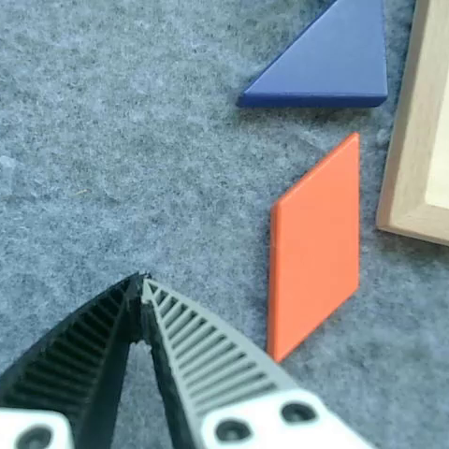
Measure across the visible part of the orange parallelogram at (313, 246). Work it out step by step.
Physical size: about 2.6 cm
Edges: (270, 246), (359, 248)
Size in pixels = sqrt((359 - 270)^2 + (248 - 246)^2) = 89 px
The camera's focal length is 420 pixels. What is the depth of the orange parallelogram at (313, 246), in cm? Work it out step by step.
Distance from the camera = focal length * physical size / size in pixels = 420 * 2.6 / 89 = 12.3 cm
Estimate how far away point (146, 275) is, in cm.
13.1
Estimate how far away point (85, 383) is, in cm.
8.7
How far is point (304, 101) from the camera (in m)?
0.133
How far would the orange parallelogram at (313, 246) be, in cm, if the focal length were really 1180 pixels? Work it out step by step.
Distance from the camera = focal length * physical size / size in pixels = 1180 * 2.6 / 89 = 34.5 cm
